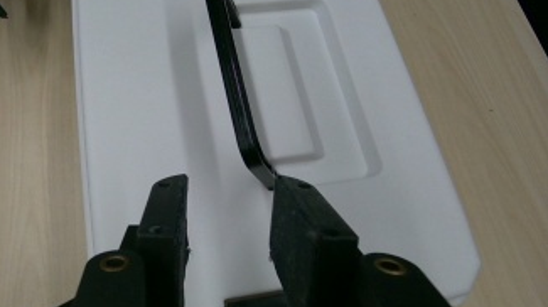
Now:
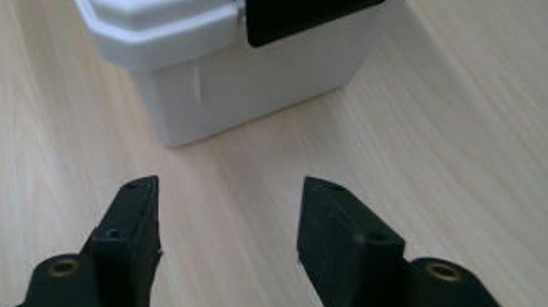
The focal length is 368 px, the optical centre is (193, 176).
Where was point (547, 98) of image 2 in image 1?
out of view
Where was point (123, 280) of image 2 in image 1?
on the gripper
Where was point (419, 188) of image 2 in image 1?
out of view
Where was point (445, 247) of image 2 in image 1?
out of view
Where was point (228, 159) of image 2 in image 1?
out of view
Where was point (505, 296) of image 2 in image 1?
out of view
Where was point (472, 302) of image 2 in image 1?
on the gripper
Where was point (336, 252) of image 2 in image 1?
on the gripper
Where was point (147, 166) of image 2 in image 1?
out of view
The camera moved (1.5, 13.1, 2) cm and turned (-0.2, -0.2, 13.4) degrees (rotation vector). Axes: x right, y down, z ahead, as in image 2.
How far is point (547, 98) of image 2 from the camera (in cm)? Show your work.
Same point in image 1: out of view, so can't triangulate
Depth ≈ 27.1 cm
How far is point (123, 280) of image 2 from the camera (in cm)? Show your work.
Same point in image 1: it moves with the camera, so can't triangulate
Depth ≈ 7.3 cm
